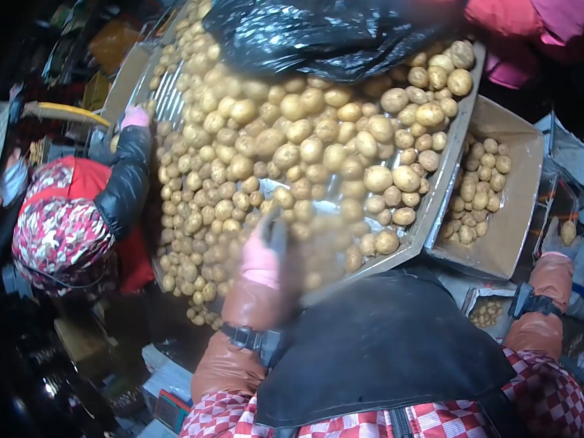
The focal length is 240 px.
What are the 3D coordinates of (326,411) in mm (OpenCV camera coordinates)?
(19, 155, 145)

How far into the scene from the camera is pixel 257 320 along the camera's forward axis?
0.373m

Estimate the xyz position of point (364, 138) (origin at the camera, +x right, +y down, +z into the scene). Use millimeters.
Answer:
(139, -160, 438)

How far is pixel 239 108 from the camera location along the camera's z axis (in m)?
0.473

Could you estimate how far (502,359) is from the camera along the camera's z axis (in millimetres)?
135

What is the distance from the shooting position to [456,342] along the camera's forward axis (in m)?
0.181

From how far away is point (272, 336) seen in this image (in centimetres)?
36.2

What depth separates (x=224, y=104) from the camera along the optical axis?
50.4 cm

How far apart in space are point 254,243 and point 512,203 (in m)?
0.700

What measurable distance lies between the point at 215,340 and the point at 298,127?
43.5 centimetres

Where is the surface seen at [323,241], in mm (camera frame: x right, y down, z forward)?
(71, 50, 536)

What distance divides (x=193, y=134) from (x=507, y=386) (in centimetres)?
71.0

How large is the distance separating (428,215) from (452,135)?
19.0 centimetres

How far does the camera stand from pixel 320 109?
457 millimetres

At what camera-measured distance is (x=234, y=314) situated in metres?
0.381

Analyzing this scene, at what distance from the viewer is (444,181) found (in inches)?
16.66
